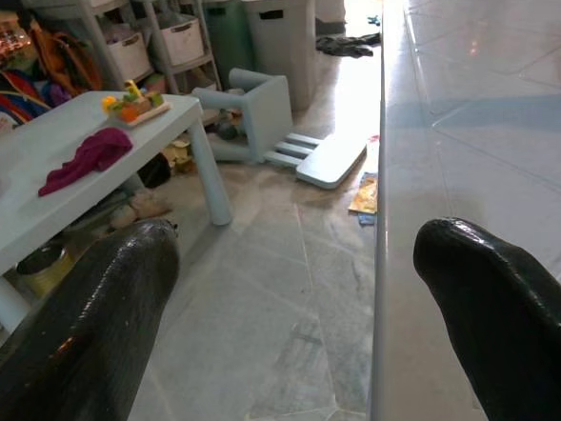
If I'm looking through this camera, how far away is the surface at (429,104) (m)? Return JSON. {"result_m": 0.286}
Taking 0.6 m as the threshold, is the tiled floor near (274,303) beyond it from the camera? Return JSON. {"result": true}
Please tell me whether the surface at (448,89) or the surface at (127,145) is farther from the camera. Return JSON. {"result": "surface at (127,145)"}
Give the 3D distance separating the tiled floor near (274,303) and the surface at (429,104). Give it in m. Return JSON. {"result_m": 0.822}
